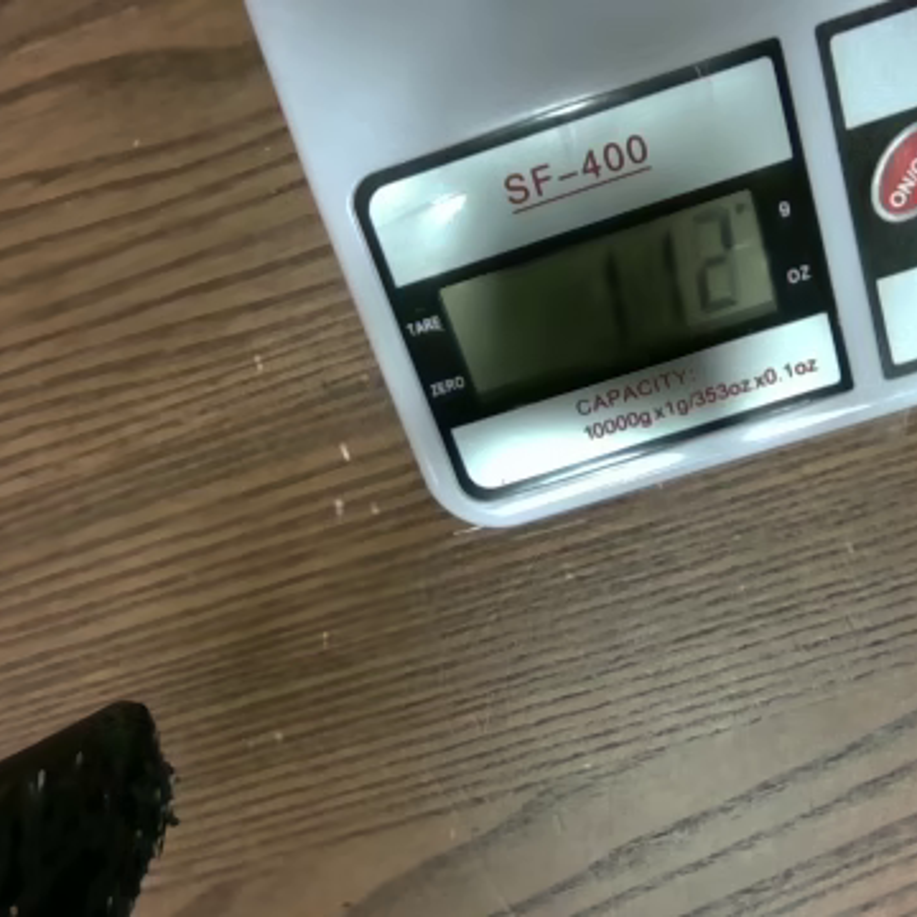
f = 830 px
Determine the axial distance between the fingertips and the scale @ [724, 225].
About 0.063 metres, forward only.

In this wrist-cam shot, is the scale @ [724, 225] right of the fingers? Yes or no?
yes

